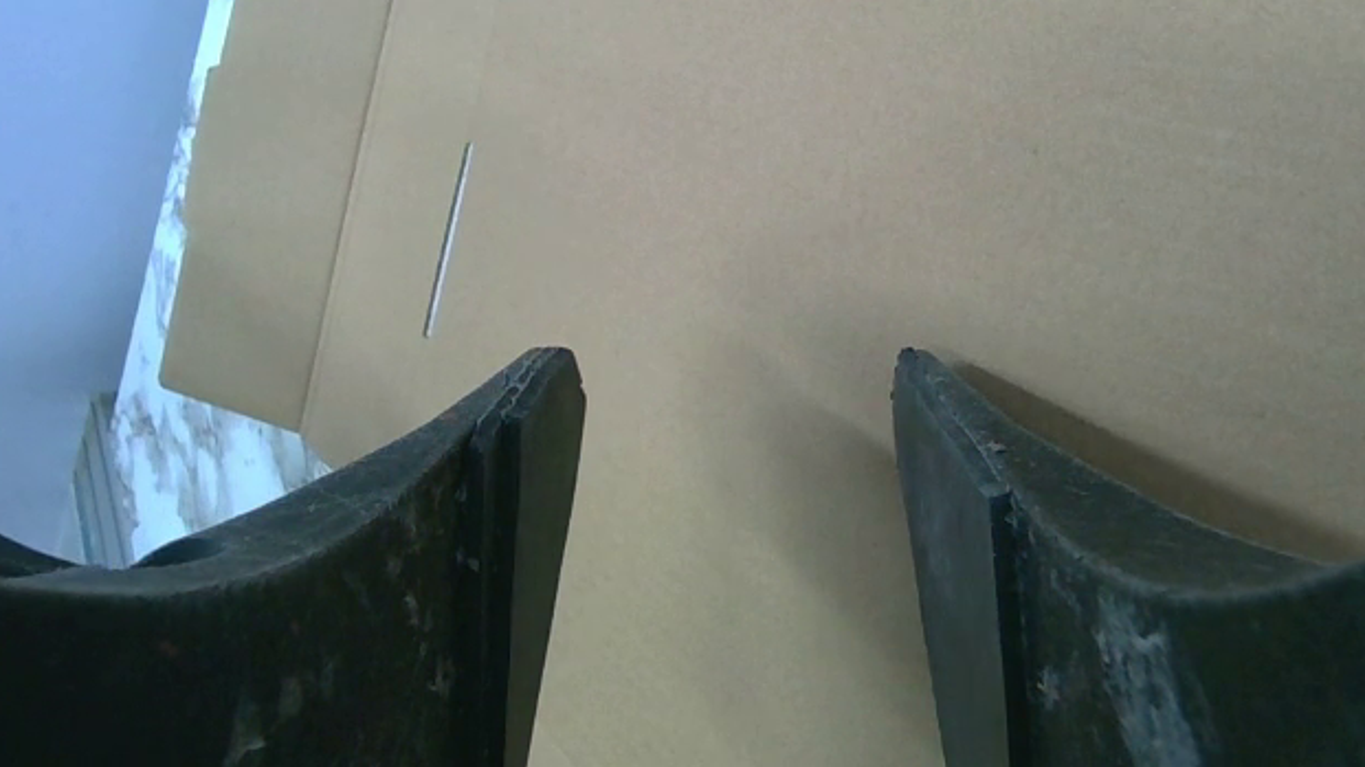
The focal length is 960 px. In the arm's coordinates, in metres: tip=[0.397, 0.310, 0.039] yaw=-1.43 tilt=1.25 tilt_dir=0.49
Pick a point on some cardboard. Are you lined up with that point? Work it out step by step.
Cardboard: pixel (1082, 51)
Where the gripper would land if it went straight down: (841, 380)
Gap right in the picture: about 0.051 m
Gap up in the picture: about 0.044 m
Picture right, in the arm's axes = (cos(yaw), sin(yaw)) = (cos(-1.43), sin(-1.43)) = (0.140, -0.990)
Picture up, in the arm's axes = (-sin(yaw), cos(yaw)) = (0.990, 0.140)
Move = gap right * picture right + gap up * picture up = 0.051 * (0.140, -0.990) + 0.044 * (0.990, 0.140) = (0.051, -0.044) m
Target = tip + move = (0.397, 0.310) + (0.051, -0.044) = (0.448, 0.266) m
Distance to move = sqrt(0.051^2 + (-0.044)^2) = 0.067 m
Lined up (within 0.02 m)? 0.067 >= 0.02, so no
